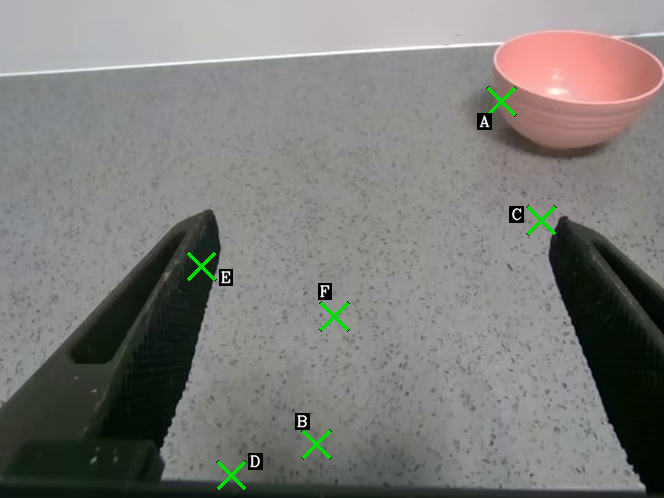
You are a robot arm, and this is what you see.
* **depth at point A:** 41.5 cm.
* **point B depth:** 25.5 cm.
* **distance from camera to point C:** 36.9 cm.
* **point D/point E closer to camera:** Point E.
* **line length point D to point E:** 18.3 cm.
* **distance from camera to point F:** 31.5 cm.
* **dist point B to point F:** 8.9 cm.
